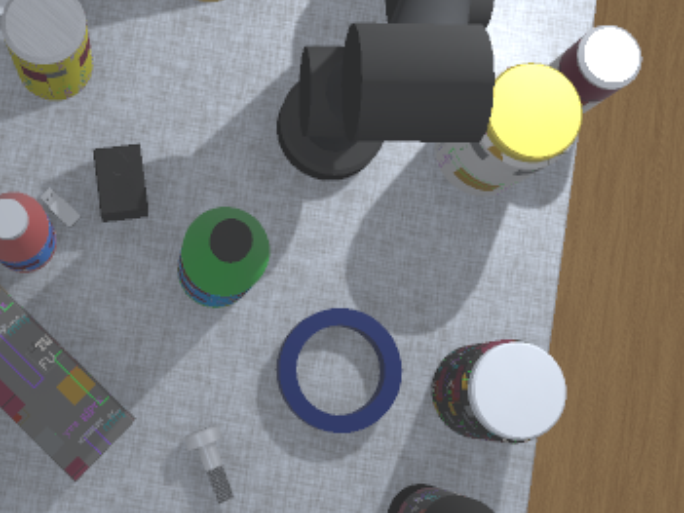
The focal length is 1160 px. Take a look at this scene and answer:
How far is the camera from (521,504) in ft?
3.370

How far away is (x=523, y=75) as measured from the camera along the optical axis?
35.85 inches

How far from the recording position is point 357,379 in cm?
101.7

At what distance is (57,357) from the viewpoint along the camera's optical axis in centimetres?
88.8

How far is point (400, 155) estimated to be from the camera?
1.047m

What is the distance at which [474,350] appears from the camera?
37.30 inches

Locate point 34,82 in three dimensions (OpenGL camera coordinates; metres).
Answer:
(-0.256, 0.144, -0.948)

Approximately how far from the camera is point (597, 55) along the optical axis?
3.097 ft

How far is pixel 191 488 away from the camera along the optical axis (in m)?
0.982

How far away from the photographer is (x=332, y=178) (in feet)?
3.341
